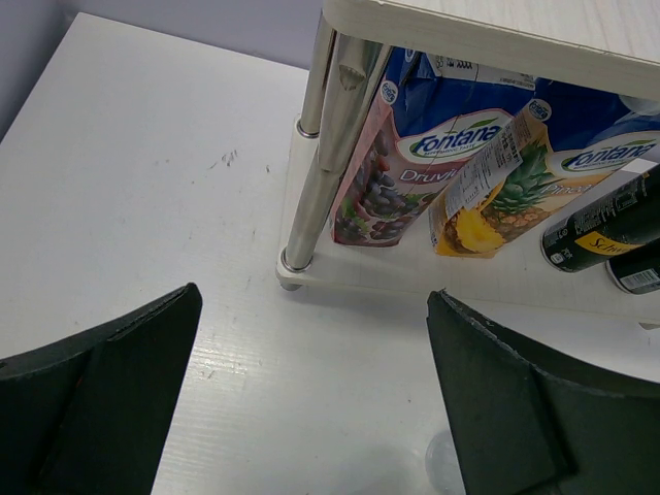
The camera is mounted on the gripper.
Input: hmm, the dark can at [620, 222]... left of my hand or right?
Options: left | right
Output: right
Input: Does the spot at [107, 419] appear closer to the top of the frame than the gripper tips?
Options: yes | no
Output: no
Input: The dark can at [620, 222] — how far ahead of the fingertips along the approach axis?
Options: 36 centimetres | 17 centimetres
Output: 17 centimetres
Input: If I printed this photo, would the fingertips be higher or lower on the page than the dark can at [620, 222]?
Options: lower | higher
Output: lower
